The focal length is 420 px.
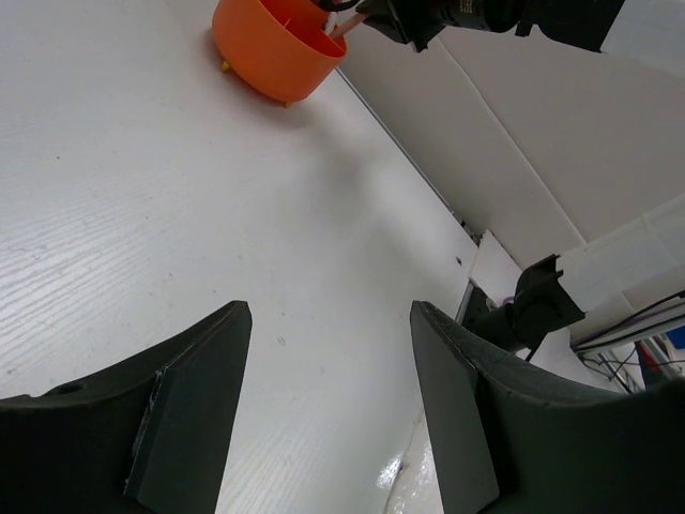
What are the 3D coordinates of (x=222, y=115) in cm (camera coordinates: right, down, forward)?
(-13.4, -16.1, 45.3)

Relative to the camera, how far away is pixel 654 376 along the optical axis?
109.0 centimetres

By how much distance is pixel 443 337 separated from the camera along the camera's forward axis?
0.340 ft

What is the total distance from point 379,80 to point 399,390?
568 millimetres

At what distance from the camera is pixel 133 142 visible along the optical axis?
35.7 centimetres

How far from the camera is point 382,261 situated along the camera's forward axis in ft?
1.720

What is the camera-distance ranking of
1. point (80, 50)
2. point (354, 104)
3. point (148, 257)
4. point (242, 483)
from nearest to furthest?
point (242, 483) < point (148, 257) < point (80, 50) < point (354, 104)

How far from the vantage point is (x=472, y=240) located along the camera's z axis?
2.453 ft

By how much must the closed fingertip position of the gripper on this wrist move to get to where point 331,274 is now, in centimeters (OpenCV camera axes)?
(-0.9, -0.4, 29.8)

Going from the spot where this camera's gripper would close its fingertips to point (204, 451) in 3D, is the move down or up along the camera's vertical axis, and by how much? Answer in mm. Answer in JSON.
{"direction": "down", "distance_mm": 30}

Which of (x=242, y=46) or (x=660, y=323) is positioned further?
(x=660, y=323)

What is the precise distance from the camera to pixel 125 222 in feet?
1.039

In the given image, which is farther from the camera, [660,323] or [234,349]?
[660,323]

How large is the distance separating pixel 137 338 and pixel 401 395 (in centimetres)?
26.3

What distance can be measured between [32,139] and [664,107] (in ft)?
2.544

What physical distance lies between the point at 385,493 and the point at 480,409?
0.332 meters

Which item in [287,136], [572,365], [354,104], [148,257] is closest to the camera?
[148,257]

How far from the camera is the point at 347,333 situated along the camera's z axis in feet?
1.382

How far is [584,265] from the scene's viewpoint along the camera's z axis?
1.511ft

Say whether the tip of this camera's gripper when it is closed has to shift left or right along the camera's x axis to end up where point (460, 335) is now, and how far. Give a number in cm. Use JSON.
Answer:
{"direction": "right", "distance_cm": 3.5}

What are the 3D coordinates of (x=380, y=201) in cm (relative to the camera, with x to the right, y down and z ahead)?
(4.9, -8.6, 59.3)

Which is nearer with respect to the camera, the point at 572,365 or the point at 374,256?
the point at 374,256

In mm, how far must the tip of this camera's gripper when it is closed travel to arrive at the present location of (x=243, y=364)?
35

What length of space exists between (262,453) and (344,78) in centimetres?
65.0

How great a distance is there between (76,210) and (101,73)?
6.00 inches

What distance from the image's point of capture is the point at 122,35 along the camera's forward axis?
408mm

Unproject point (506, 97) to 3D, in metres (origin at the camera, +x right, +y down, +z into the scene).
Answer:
(0.268, -0.275, 0.692)
